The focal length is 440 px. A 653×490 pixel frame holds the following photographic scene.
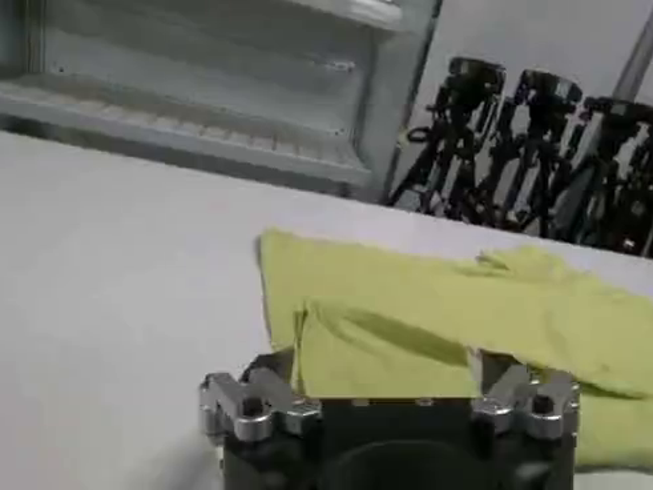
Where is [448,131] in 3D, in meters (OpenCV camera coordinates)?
(0.348, -0.323, 1.227)

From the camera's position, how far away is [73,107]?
1006mm

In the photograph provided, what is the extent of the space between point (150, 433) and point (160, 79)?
1.286m

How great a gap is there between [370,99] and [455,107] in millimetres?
241

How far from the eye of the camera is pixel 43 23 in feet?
3.995

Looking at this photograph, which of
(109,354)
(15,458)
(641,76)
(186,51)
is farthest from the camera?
(641,76)

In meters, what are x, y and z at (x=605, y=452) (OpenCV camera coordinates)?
(0.177, 0.131, 0.262)

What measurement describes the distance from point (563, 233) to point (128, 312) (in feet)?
4.872

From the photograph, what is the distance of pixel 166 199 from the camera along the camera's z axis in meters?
0.491

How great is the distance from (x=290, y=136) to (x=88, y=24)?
2.021 ft

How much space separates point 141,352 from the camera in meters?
0.269

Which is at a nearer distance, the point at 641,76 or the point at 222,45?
the point at 222,45

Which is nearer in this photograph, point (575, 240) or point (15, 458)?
point (15, 458)

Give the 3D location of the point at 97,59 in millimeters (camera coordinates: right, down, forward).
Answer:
(-633, -515, 1266)

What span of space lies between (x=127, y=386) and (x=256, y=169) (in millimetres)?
1178

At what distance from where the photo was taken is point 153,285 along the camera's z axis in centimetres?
33.7

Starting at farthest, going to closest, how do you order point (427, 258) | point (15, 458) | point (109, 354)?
point (427, 258), point (109, 354), point (15, 458)

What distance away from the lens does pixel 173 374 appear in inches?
10.16

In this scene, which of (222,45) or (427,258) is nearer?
(427,258)

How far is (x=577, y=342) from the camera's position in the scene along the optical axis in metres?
0.392

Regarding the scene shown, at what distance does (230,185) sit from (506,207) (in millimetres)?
982

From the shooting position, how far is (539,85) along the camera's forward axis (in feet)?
3.975

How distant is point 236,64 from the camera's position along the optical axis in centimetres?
130.8
